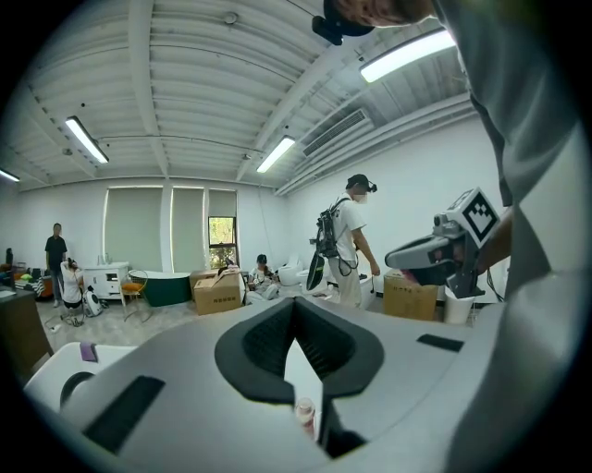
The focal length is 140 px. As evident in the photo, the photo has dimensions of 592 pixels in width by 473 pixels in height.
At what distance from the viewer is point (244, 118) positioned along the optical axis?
1552 millimetres

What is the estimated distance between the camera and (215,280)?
2045 millimetres

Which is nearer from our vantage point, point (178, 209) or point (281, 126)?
point (281, 126)

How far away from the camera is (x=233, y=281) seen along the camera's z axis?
2.027 metres

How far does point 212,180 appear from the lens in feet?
9.836

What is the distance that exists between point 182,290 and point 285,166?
3.371 meters

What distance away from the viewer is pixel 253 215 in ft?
11.904

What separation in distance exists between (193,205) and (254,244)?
5.807 feet

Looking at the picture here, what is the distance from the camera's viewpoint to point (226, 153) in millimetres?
2290

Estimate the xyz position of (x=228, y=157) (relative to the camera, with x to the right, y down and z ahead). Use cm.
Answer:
(-135.5, -156.3, 243.4)

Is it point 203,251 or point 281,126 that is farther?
point 203,251

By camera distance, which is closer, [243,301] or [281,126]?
[281,126]

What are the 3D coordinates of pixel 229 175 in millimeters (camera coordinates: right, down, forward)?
(-1587, -1456, 3044)

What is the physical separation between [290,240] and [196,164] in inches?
120.71

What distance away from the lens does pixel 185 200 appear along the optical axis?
2627 millimetres

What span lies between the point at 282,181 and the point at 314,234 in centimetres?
183.6

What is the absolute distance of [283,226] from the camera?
414.0cm

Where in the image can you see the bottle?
(304, 415)
